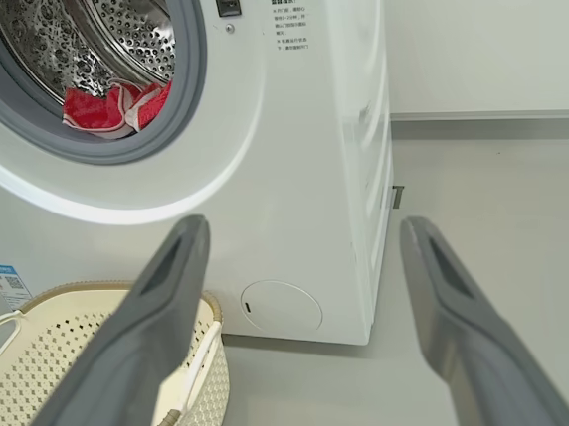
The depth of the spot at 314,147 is 0.442 metres.
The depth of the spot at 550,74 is 0.856 metres.
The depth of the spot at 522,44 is 0.839 metres.
